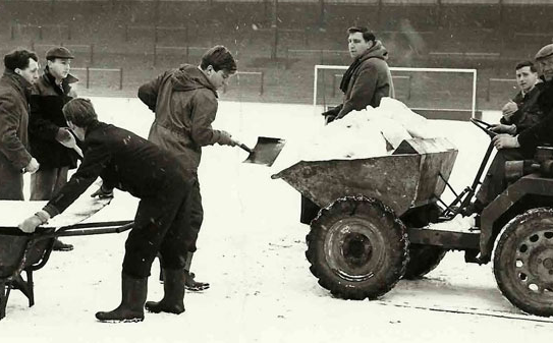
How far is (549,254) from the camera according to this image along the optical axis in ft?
18.7

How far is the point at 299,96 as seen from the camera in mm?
25460

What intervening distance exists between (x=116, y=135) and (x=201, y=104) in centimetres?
89

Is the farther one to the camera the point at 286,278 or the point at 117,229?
the point at 286,278

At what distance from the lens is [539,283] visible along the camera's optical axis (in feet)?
18.8

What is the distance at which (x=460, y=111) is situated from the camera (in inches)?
776

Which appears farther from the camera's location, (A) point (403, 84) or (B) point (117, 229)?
(A) point (403, 84)

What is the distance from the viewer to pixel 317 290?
6419 mm

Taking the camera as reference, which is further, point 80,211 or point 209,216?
point 209,216

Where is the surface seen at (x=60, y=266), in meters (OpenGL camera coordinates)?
(-1.62, -0.71, -6.90)

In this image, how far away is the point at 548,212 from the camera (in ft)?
18.7

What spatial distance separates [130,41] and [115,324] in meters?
26.2

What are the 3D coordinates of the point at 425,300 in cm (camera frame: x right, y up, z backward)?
(99, -86, -621)

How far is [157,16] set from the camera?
1205 inches

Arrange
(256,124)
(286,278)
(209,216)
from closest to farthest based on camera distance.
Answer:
(286,278) → (209,216) → (256,124)

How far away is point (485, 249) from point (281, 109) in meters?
15.2

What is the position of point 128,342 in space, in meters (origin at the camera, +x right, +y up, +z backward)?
(-0.78, -0.90, -4.86)

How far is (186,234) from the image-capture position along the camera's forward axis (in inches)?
218

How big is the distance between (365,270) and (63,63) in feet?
9.52

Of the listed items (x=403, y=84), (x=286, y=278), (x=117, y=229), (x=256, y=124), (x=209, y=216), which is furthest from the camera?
(x=403, y=84)

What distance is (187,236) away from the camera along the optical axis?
555 cm

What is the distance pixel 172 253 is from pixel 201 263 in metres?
1.73

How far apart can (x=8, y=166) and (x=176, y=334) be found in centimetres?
211
